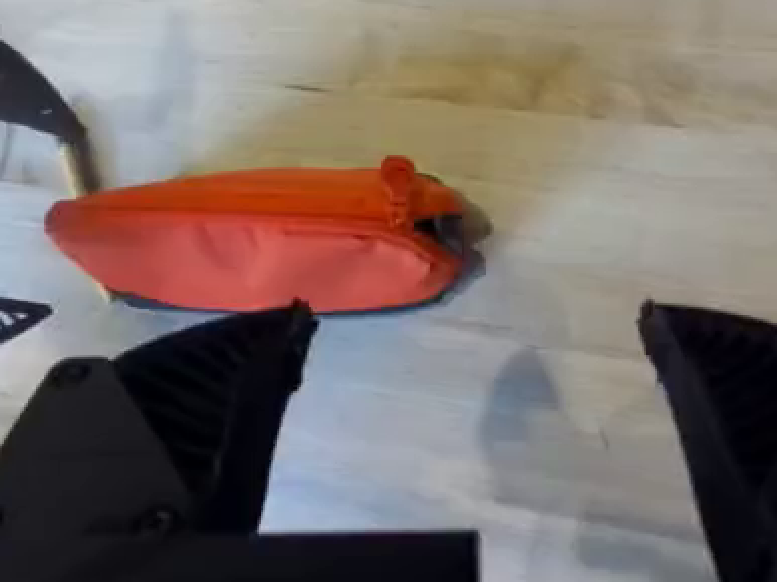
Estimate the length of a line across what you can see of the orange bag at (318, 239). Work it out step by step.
Real span: about 21.8 cm
Edge pixels: (76, 262), (458, 226)
Apparent span = sqrt((458 - 76)^2 + (262 - 226)^2) = 384 px
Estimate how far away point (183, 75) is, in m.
0.50
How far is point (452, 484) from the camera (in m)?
0.41
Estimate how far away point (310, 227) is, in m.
0.36
